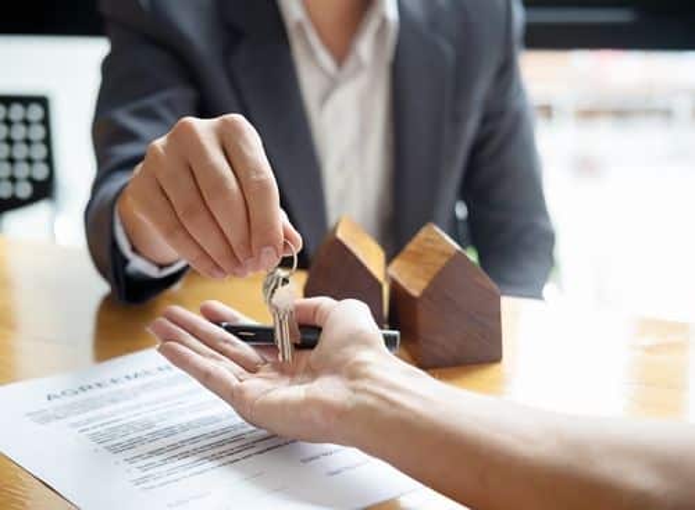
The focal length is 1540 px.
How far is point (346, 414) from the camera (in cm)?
102.5
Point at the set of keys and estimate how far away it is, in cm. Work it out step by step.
Position in the image: (282, 307)
Edge pixels: (285, 241), (285, 362)
Span in pixels = 362 − 241 = 121 px
Physical span ≈ 9.0 cm
Distance = focal length × physical span / span in pixels = 1540 × 9.0 / 121 = 114.5 cm
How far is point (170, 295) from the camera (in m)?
1.40
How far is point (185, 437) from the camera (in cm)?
109.1
